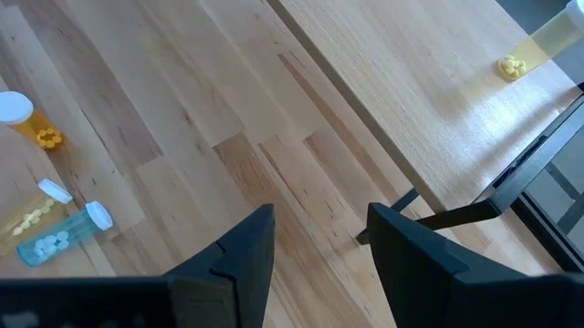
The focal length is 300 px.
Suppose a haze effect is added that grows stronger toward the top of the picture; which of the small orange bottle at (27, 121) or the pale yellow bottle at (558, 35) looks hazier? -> the pale yellow bottle
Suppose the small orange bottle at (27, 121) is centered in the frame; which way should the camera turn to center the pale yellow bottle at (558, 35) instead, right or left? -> right
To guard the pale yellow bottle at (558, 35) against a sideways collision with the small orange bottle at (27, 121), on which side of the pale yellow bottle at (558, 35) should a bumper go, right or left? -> left
